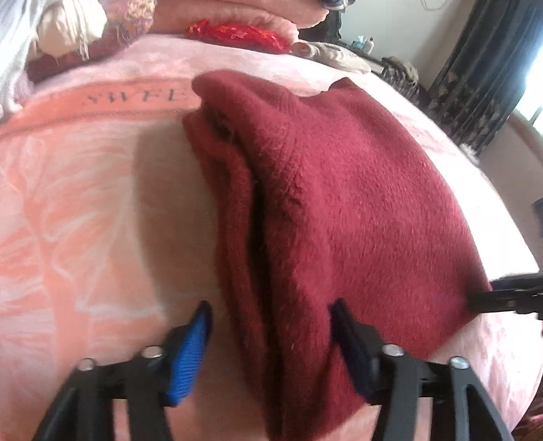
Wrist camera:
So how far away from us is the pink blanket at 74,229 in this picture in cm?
Approx. 12.8 cm.
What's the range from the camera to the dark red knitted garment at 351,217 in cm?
Approx. 13.6 cm.
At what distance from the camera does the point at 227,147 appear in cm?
Approx. 13.8 cm.
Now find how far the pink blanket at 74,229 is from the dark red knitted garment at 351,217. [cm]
Approx. 18.3 cm.
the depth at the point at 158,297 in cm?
Approx. 12.2 cm.
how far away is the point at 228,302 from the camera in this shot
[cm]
Approx. 13.1 cm.
